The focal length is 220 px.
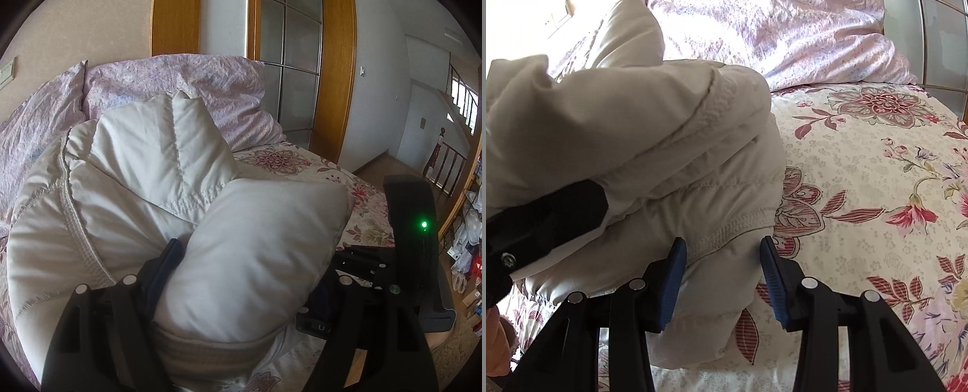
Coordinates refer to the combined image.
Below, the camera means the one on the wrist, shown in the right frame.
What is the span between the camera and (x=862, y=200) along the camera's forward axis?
157 millimetres

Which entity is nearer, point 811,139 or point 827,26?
point 811,139

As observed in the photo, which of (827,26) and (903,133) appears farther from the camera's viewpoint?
(827,26)

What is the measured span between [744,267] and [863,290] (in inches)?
3.24

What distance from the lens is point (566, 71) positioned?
425 mm

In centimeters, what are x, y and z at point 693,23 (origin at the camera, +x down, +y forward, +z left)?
(-34.7, 32.9, 6.7)

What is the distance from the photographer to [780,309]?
0.241 feet

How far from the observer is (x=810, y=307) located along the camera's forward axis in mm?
66

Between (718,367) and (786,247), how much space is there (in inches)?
3.83

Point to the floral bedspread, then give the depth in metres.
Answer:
[882,189], 0.158 metres

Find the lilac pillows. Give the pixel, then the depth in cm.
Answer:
(794, 24), 28.9 cm

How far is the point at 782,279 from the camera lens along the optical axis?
0.082 m

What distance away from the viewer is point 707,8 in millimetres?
310

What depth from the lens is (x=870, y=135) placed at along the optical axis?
211mm

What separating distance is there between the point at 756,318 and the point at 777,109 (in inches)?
11.43

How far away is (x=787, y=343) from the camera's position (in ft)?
0.343

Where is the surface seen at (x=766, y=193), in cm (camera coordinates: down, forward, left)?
(-0.1, 14.3, -2.6)

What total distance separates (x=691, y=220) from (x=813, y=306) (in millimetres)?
81

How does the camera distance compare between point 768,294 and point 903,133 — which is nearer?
point 768,294
